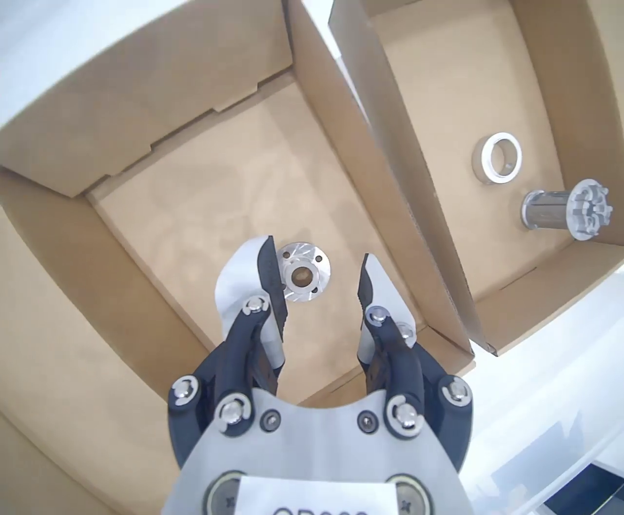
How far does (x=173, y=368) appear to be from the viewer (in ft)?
0.606

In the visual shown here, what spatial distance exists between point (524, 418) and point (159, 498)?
500mm

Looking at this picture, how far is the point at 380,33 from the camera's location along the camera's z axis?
20.2 cm

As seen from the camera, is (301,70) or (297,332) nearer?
(301,70)

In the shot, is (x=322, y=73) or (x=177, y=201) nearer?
(x=322, y=73)

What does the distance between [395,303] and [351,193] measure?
0.476 feet

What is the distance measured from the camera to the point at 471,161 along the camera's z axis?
239mm

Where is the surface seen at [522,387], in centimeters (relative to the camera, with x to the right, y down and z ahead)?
(30.6, 18.4, 30.9)

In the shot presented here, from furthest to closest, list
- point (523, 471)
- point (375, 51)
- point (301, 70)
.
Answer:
point (523, 471) > point (301, 70) > point (375, 51)

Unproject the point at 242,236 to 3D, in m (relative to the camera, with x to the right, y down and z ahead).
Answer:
(-0.064, -0.022, 0.223)

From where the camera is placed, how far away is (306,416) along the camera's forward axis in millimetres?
61

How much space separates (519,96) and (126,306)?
1.426ft

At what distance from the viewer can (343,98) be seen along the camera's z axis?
0.162 metres

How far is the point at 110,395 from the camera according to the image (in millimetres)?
186

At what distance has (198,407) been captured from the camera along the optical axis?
0.221 ft

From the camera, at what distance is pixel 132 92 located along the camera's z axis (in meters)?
0.142

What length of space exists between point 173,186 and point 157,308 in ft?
0.365

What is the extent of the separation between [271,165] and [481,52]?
0.243m

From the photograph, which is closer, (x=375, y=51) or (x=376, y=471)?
(x=376, y=471)

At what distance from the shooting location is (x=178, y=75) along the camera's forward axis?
0.148 meters

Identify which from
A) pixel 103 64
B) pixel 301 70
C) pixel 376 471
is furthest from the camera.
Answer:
pixel 301 70

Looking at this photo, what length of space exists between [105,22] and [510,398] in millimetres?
613

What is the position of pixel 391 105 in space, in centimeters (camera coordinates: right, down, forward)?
(6.1, -11.2, 16.6)
